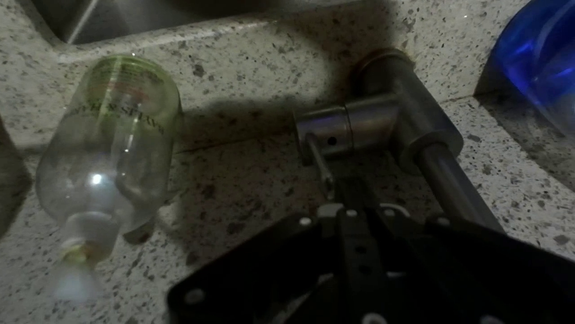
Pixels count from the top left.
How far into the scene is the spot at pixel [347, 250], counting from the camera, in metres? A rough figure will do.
0.10 metres

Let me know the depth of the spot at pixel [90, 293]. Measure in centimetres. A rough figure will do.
16 centimetres

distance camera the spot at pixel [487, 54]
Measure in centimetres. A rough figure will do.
31 centimetres

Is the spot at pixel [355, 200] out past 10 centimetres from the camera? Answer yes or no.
yes

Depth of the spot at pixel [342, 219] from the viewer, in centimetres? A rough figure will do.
12 centimetres

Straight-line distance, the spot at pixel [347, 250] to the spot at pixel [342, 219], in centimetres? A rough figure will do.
3 centimetres

